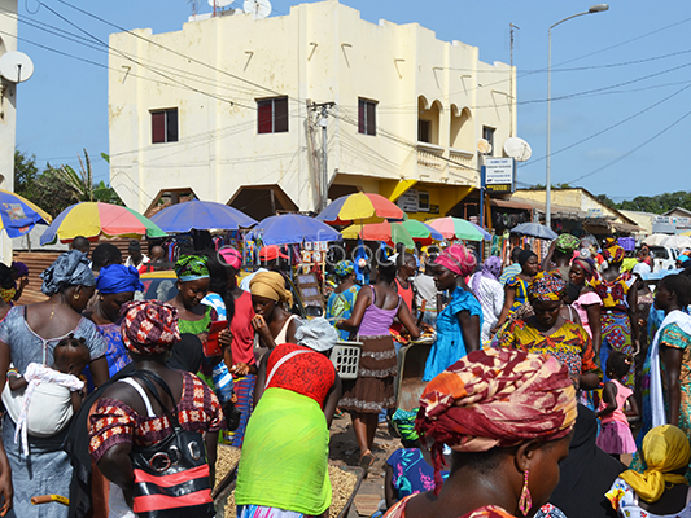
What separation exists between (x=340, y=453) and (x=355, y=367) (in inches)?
49.8

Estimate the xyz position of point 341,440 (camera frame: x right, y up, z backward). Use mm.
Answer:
(-42, -1991, -7645)

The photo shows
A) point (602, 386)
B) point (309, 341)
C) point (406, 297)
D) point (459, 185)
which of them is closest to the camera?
point (309, 341)

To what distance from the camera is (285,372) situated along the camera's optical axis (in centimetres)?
351

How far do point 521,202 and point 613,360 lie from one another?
975 inches

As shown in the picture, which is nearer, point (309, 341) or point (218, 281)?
point (309, 341)

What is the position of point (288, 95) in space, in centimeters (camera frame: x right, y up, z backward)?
(-188, 540, -2304)

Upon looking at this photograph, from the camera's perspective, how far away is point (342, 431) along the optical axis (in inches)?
313

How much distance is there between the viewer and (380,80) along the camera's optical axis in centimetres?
2432

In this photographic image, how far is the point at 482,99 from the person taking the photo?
95.5 ft

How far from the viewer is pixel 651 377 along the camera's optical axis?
15.9 ft

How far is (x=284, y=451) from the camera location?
3.26 metres

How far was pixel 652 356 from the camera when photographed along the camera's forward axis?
4943 mm

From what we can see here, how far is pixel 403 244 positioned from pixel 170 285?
905cm

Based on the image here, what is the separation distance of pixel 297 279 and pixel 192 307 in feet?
27.9

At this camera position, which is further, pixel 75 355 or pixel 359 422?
pixel 359 422

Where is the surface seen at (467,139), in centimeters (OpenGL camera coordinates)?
(505, 497, -2890)

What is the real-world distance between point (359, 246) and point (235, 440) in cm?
907

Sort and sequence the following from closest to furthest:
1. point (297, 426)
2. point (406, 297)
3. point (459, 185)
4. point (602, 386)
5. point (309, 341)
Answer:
point (297, 426) → point (309, 341) → point (602, 386) → point (406, 297) → point (459, 185)

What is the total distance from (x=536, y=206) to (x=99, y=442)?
29670mm

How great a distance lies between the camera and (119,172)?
86.7 feet

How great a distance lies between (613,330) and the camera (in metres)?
7.69

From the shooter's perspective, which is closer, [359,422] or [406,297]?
[359,422]
